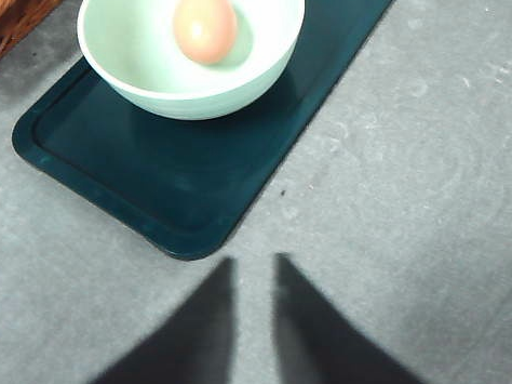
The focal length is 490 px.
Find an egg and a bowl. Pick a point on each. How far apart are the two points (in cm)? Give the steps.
Egg: at (204, 21), depth ~ 30.9 cm
Bowl: at (128, 42), depth ~ 31.6 cm
Difference across the image ~ 5.2 cm
Depth difference = 31.6 - 30.9 = 0.7 cm
Straight-line distance = sqrt(difference across the image**2 + depth difference**2) = sqrt(5.2**2 + 0.7**2) = 5.2 cm
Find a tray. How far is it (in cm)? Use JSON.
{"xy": [180, 182], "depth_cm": 29.9}
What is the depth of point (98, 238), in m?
0.290
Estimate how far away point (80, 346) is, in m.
0.261
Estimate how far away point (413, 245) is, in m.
0.276
